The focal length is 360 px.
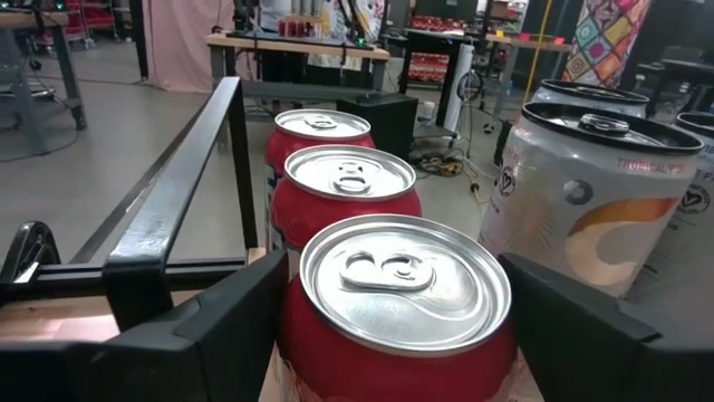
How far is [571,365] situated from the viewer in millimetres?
74

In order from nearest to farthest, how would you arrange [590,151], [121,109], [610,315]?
[610,315] < [590,151] < [121,109]

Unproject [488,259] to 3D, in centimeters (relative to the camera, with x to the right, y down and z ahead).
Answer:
(3.4, 1.5, 9.7)

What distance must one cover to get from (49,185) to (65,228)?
53.3cm

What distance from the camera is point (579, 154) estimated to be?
10.5 centimetres

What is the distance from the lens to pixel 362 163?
5.88 inches

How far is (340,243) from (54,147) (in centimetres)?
321.7

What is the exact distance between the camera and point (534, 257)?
0.12m

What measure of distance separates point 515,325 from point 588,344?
0.083 ft

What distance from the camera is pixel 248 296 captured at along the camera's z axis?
76 mm

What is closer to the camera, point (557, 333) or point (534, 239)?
point (557, 333)

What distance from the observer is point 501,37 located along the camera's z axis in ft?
11.54

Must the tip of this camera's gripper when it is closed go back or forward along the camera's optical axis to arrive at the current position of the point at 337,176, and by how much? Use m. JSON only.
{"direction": "forward", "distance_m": 0.025}

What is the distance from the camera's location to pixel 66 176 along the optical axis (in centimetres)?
216.0

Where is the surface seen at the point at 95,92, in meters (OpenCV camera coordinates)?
(-2.762, -1.169, 3.729)

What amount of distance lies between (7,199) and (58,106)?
1.34 meters

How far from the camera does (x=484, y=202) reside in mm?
2488

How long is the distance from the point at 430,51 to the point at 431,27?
0.22 m

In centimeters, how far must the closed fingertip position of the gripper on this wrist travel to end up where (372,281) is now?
2.4

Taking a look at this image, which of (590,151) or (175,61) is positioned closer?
(590,151)

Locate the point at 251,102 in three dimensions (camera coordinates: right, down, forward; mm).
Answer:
(-911, -855, 3023)

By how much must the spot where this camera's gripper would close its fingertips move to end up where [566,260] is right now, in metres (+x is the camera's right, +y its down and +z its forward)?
(0.057, -0.001, 0.007)

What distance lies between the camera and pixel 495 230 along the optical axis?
0.14 metres

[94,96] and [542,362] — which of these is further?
[94,96]

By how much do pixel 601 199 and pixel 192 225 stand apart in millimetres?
2018

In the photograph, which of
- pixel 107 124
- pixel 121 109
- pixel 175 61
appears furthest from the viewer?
pixel 175 61

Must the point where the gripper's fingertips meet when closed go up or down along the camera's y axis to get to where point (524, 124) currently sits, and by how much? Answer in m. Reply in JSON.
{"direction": "up", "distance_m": 0.046}
